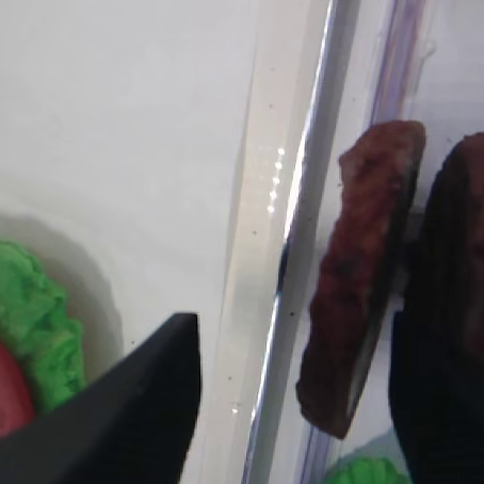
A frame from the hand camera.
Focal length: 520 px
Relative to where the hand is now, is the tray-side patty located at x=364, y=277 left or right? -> I'm going with right.
